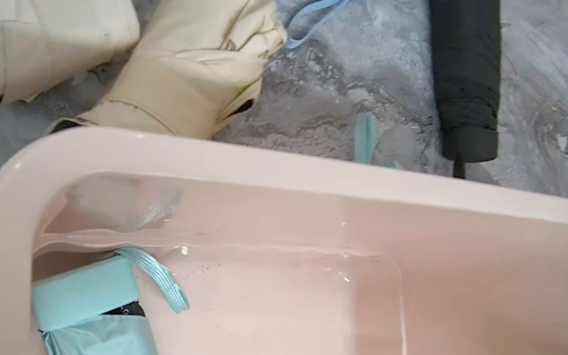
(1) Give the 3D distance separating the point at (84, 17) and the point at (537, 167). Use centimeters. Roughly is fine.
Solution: Close to 50 centimeters.
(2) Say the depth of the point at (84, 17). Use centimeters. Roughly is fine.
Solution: The point at (84, 17) sits about 21 centimeters away.
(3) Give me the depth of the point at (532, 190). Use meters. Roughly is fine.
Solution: Roughly 0.54 meters.
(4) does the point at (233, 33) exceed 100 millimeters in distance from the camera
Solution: yes
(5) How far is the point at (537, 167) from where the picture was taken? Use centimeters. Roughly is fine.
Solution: Estimated at 55 centimeters.
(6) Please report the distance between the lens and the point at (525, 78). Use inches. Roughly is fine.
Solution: About 22 inches.
